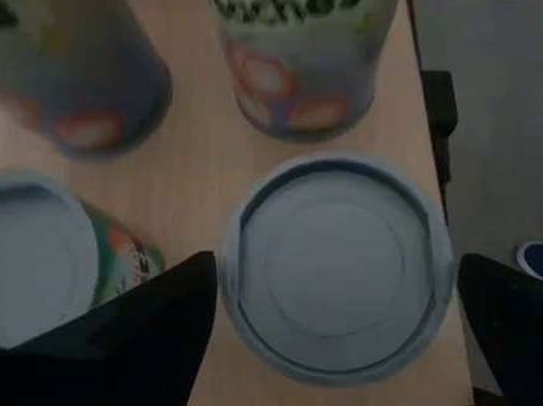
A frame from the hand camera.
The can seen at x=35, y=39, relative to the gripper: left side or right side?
left
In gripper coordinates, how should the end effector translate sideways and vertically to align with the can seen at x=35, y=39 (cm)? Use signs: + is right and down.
(-8.9, -6.1)
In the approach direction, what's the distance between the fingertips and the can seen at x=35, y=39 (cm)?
2.8
